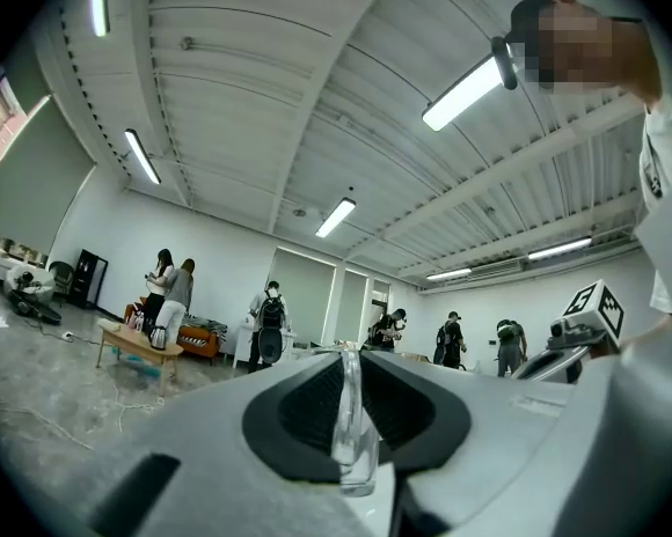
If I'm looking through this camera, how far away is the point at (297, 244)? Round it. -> approx. 4.2 m
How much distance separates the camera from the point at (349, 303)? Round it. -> approx. 4.5 m
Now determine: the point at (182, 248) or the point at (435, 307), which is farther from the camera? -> the point at (435, 307)
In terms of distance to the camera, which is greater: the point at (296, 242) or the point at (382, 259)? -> the point at (382, 259)
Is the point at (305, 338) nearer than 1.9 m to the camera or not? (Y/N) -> N
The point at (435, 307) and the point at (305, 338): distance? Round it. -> approx. 3.9 m
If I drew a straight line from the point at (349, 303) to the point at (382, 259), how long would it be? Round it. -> approx. 1.5 m
